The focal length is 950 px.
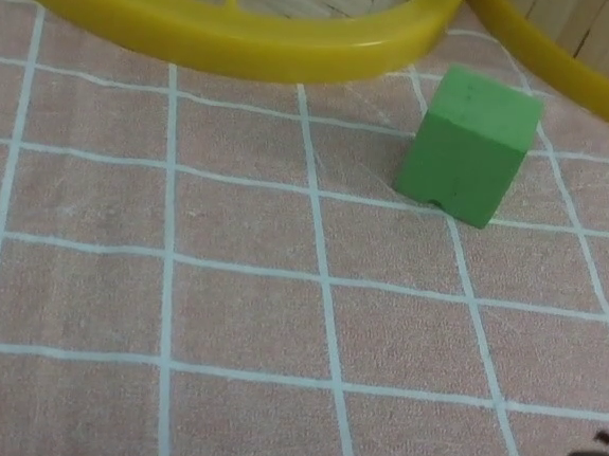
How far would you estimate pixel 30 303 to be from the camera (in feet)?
0.802

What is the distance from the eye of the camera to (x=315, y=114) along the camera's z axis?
0.344 meters

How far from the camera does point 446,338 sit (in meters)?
0.281

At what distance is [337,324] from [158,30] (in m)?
0.132

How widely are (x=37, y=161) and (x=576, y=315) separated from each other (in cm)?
17.4

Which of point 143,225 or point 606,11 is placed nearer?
point 143,225

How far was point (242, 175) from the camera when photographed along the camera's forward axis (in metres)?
0.308

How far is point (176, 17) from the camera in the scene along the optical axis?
33.7 cm

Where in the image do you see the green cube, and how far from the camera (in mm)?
(468,147), 312 mm

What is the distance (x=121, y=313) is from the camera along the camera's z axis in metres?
0.251

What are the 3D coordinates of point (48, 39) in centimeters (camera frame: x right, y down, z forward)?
(-8.9, -6.5, 33.1)

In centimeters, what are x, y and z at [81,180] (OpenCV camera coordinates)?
(-6.7, -1.4, 28.4)

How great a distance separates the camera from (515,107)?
0.324 metres

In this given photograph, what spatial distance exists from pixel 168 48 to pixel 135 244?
0.097 metres

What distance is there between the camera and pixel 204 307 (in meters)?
0.261

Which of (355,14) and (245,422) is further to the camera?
(355,14)

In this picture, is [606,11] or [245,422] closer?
[245,422]

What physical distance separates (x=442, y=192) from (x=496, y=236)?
0.077ft
